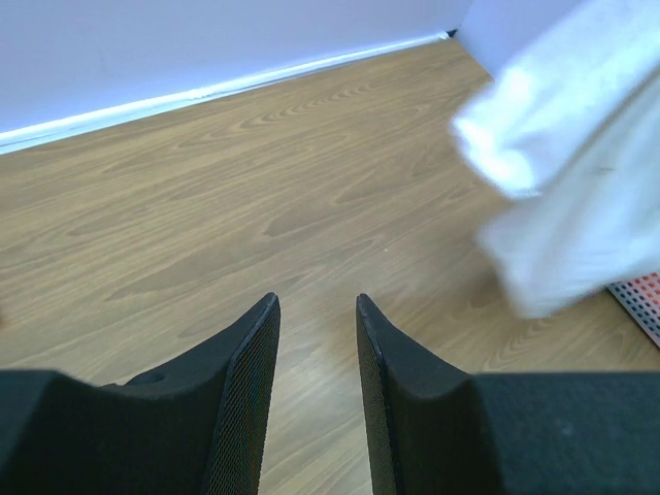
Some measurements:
- Estimate the true distance between the spot at <351, 218> and the spot at <31, 248>. Roughly is fine.
- 37 centimetres
- Can you see whether the spot at <102, 99> or the spot at <382, 372> is farther from the camera?
- the spot at <102, 99>
- Work out how far the spot at <31, 248> is from the camera's viewpoint. Roughly is fine.
- 43 centimetres
- depth of the spot at <258, 100>
Roughly is fine.
- 61 centimetres
- Find the distance between the spot at <351, 218> and the camera. Roughly is fine.
- 54 centimetres
- For the spot at <348, 459> and the spot at <546, 163>, whose distance to the camera is larger?
- the spot at <348, 459>
- Can you estimate how far the spot at <102, 99> is from the spot at <546, 163>? Roughly is fine.
- 54 centimetres
